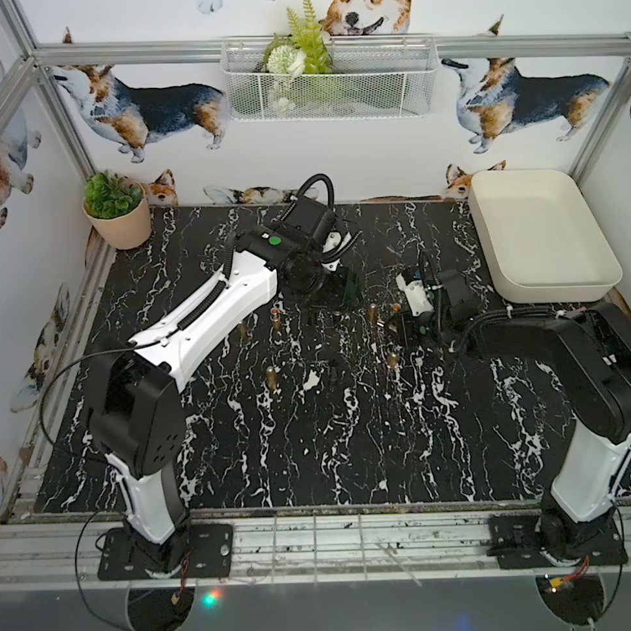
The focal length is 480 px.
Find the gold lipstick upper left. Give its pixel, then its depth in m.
(279, 329), 1.011 m
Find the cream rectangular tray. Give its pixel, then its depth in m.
(531, 222), 1.106 m
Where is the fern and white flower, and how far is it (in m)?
(298, 58), 0.827 m
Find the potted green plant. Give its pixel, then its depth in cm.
(118, 206), 105.1 cm
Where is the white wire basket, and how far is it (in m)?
(281, 76), 0.859 m
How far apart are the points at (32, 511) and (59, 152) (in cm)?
71.0
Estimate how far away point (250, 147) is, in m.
1.15
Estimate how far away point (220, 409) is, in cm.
90.8
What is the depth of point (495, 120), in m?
1.10
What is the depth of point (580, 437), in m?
0.58
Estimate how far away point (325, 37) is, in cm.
87.6
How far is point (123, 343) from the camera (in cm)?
48.2
